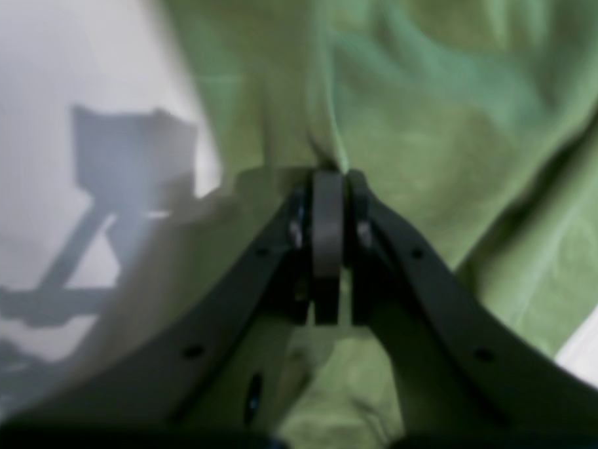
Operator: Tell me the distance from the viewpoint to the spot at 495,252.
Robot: approx. 6.3 inches
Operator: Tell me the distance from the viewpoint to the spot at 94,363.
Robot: approx. 7.1 inches
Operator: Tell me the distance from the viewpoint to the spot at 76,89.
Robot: approx. 5.8 inches
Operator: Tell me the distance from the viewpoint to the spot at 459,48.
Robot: approx. 5.4 inches
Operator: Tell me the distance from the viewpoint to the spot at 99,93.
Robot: approx. 5.9 inches
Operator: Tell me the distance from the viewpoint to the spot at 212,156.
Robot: approx. 6.0 inches
